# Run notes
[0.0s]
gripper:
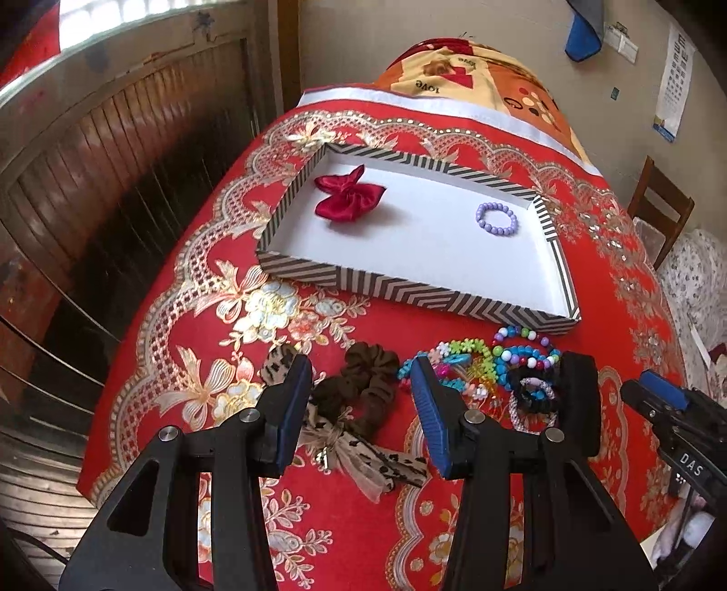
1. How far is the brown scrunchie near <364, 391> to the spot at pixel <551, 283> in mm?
~261 millimeters
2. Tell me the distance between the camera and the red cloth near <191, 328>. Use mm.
~235 millimeters
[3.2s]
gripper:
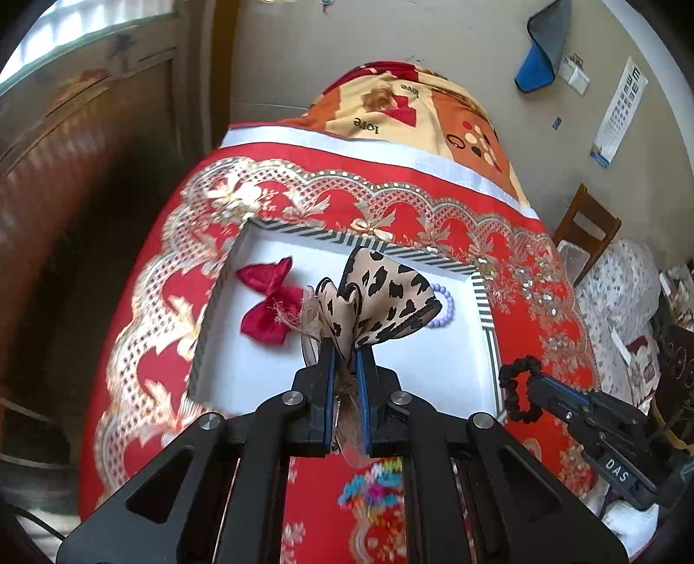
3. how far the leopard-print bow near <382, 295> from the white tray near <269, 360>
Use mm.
~192 millimeters
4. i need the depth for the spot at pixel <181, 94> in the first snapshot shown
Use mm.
~316 millimeters
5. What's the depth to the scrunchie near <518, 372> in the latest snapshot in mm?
~163 millimeters
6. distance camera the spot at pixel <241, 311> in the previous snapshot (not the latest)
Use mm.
~248 millimeters
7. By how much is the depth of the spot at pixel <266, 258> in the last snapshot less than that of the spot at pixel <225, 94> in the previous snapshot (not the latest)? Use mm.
116 millimeters
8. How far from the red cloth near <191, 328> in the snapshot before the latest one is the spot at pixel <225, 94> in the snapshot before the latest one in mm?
~533 millimeters
